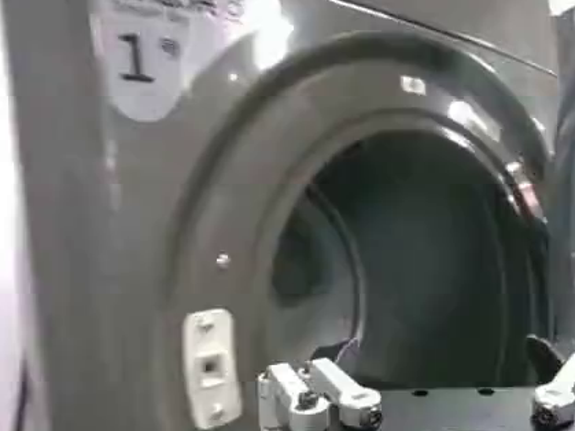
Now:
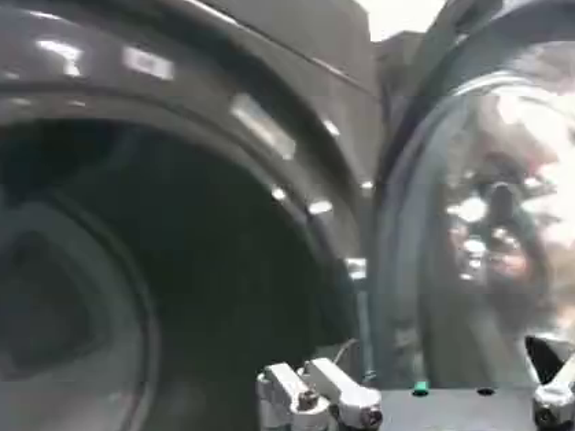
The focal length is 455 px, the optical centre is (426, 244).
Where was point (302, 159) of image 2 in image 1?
[506, 140]
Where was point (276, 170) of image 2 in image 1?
[489, 149]
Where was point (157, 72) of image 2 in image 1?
[417, 89]
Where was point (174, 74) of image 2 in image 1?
[426, 89]
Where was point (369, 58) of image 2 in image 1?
[550, 38]
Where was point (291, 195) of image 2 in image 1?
[499, 168]
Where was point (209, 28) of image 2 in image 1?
[450, 51]
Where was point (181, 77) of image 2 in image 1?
[430, 90]
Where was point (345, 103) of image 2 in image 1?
[537, 86]
